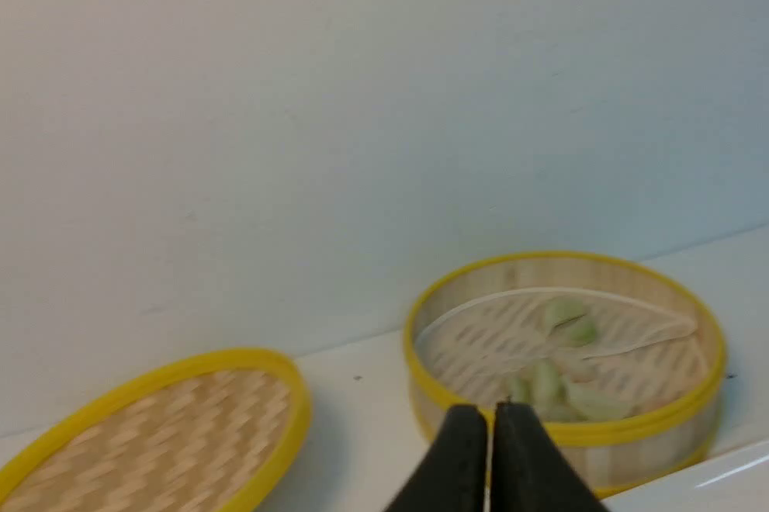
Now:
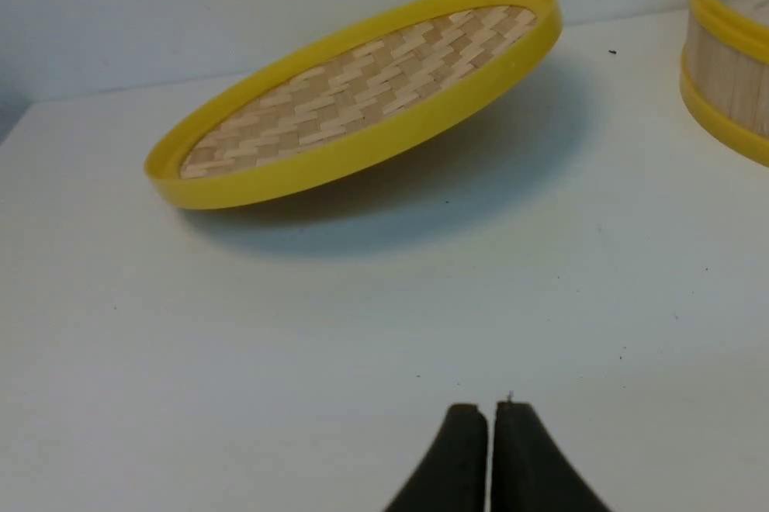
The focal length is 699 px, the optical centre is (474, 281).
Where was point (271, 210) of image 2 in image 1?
out of view
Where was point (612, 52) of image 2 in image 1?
[357, 378]
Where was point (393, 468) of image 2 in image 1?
out of view
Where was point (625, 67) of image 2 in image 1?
[370, 393]
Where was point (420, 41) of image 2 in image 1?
[189, 399]
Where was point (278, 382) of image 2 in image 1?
out of view
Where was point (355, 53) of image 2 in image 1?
[130, 409]
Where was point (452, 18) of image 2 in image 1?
[217, 376]
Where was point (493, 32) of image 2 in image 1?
[257, 398]
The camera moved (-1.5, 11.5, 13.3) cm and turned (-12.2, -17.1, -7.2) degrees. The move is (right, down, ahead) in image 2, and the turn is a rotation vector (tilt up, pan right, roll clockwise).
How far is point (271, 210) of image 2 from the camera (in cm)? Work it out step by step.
Match in image 1: out of view, so can't triangulate
Depth ≈ 40.8 cm
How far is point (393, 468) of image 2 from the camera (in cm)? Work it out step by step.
Match in image 1: out of view, so can't triangulate
Depth ≈ 27.0 cm
